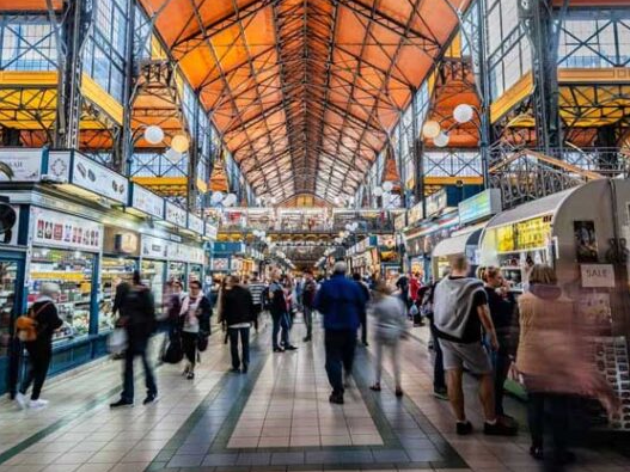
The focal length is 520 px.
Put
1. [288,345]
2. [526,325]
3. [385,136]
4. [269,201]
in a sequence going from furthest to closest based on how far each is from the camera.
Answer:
[269,201]
[385,136]
[288,345]
[526,325]

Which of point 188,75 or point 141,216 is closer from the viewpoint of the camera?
point 141,216

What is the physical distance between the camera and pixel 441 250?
1082 cm

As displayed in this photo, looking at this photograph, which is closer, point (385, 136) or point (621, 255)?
point (621, 255)

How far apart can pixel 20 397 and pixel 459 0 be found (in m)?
19.4

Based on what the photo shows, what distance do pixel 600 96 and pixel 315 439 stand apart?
16.7 m

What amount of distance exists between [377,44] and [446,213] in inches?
487

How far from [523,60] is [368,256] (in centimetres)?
1968

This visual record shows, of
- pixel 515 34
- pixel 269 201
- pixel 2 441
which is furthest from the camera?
pixel 269 201

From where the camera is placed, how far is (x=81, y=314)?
33.0 feet

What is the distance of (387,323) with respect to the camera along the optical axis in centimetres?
715

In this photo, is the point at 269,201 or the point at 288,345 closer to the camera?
the point at 288,345

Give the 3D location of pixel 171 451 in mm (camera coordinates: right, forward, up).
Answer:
(-1387, 5067, -2046)

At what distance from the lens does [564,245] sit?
542 centimetres

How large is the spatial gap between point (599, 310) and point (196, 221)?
14.8m

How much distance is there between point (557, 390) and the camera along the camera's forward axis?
3.45 m

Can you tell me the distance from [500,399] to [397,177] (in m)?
25.0

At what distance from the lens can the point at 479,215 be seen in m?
12.7

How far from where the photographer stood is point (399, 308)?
7.07 meters

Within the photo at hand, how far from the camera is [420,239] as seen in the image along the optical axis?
66.4 ft

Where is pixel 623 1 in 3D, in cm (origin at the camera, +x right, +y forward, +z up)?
(968, 1667, 743)

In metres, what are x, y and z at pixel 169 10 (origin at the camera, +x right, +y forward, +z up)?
(-5.59, 19.16, 8.64)

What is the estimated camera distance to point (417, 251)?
20904mm
